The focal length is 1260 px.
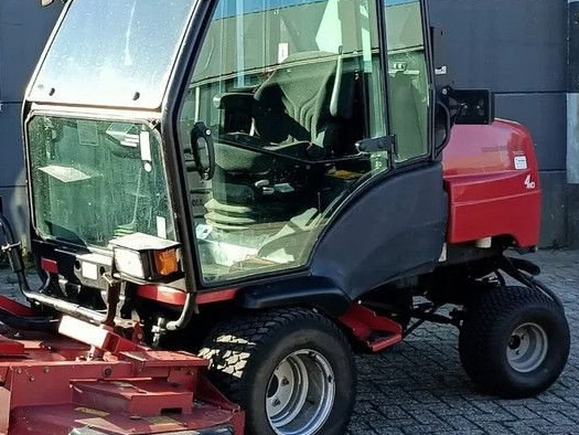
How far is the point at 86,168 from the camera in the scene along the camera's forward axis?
17.9 feet

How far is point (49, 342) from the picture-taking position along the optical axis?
5321 mm

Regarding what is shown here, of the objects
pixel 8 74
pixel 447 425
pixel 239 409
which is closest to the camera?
pixel 239 409

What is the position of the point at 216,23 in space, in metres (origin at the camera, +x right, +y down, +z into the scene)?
(-0.29, -0.77, 4.99)

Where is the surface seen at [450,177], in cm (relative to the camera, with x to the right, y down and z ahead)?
(77, -19, 606)

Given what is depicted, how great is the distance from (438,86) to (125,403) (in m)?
2.21

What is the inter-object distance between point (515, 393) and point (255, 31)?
242 cm

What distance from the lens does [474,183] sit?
612 centimetres

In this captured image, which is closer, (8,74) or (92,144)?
(92,144)

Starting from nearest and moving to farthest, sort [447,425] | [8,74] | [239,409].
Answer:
[239,409] → [447,425] → [8,74]

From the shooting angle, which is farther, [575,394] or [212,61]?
[575,394]

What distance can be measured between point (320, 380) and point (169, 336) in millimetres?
664

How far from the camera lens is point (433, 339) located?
7.59 m

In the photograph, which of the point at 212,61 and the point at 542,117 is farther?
the point at 542,117

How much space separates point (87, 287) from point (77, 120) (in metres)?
0.75

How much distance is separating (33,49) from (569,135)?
4421 millimetres

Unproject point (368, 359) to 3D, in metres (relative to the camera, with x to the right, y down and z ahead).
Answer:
(0.44, 0.79, 7.12)

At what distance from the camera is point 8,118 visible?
9.54m

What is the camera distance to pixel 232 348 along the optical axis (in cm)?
505

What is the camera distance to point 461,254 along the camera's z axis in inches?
247

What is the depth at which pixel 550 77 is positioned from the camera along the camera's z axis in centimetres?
1053

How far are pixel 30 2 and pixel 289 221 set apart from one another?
4917 mm

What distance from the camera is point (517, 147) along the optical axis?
6470mm
